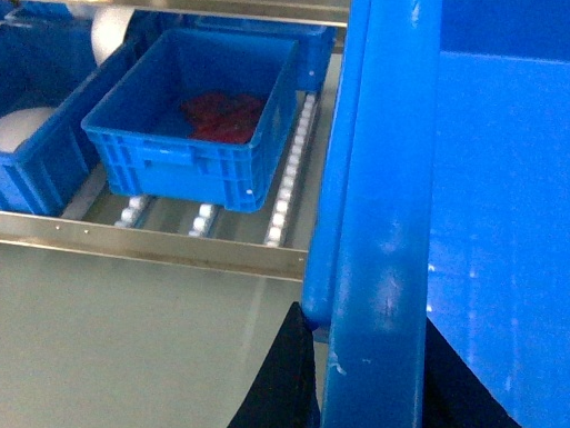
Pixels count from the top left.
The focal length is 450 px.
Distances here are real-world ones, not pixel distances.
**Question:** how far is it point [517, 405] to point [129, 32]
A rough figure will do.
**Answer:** 1074 mm

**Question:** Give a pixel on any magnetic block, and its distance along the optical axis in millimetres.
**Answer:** Not in view

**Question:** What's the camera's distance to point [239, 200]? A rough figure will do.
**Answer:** 848 mm

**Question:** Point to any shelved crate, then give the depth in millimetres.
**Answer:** [188, 123], 1022 mm

